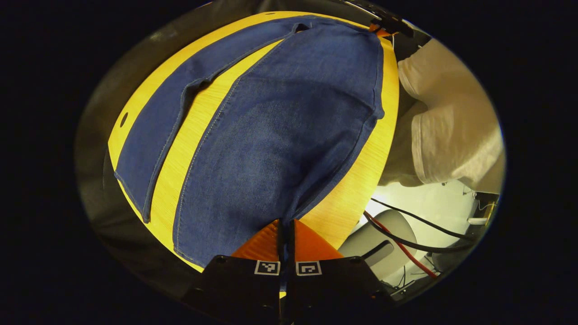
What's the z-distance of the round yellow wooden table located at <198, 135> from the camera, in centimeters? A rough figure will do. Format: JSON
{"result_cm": 16}
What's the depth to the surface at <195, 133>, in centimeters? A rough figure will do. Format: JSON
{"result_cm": 17}
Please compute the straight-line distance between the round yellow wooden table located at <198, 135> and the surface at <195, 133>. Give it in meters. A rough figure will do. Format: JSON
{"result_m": 0.01}
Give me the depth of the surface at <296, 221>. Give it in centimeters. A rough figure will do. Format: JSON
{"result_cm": 12}
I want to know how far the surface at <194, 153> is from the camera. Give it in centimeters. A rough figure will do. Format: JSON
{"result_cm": 16}
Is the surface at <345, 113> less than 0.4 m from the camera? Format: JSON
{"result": true}
